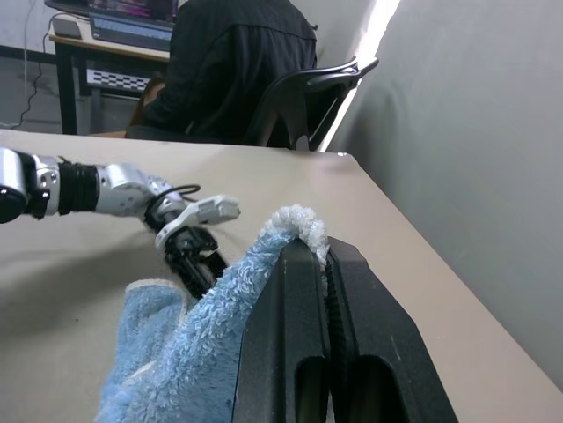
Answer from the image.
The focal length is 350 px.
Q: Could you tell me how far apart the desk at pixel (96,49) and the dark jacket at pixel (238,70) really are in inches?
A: About 19.2 inches apart.
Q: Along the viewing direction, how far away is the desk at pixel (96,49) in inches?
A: 40.7 inches from the camera.
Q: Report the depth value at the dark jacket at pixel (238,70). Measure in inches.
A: About 34.6 inches.
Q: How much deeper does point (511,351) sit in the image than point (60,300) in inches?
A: It's 6.7 inches farther away.
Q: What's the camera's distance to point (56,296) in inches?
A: 15.3 inches.
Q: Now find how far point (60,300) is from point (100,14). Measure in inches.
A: It comes to 42.8 inches.
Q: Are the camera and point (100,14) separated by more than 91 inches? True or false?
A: false
